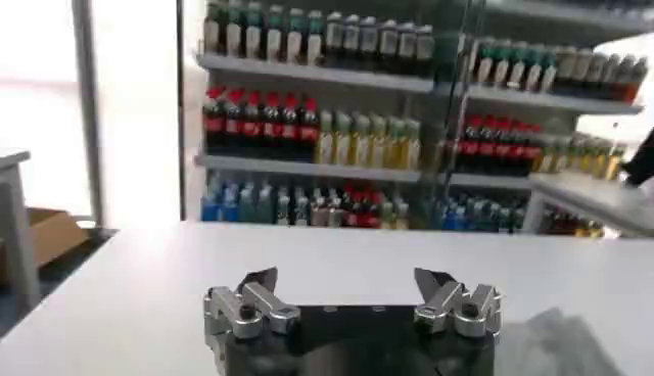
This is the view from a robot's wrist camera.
Along the viewing direction, how far away is the spot at pixel <86, 81>?
Answer:
5.5 ft
How far from the camera would you say the spot at pixel <296, 245> is?
Answer:
1.7 ft
Of the spot at pixel <167, 311> and the spot at pixel <287, 88>, which has the smaller depth?
Answer:
the spot at pixel <167, 311>
Depth estimate for the spot at pixel <238, 132>, please.
Answer:
4.1 ft
How far off is the spot at pixel <487, 192> from whoever took this picture?
Answer:
5.4 ft
How far off is the spot at pixel <167, 311> from the spot at pixel <487, 192>?
Answer:
5.3 ft
